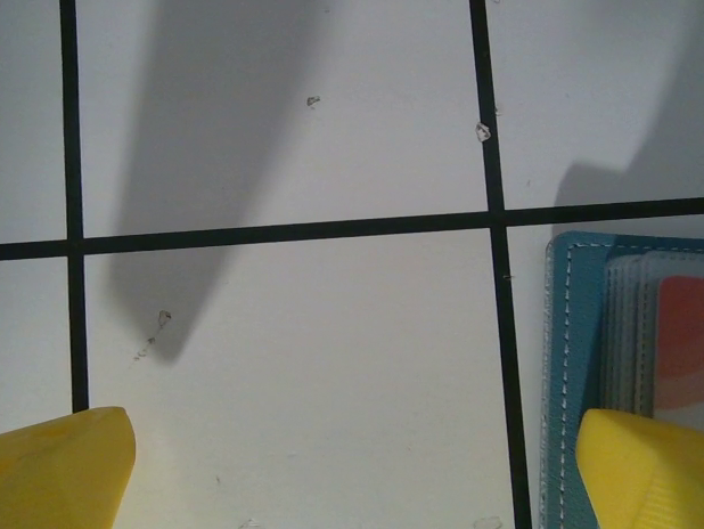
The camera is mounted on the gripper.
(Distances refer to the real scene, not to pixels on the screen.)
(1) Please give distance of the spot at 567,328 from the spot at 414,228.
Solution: about 1.6 inches
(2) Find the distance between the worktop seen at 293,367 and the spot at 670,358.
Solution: about 3.2 inches
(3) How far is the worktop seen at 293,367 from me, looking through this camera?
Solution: about 4.1 inches
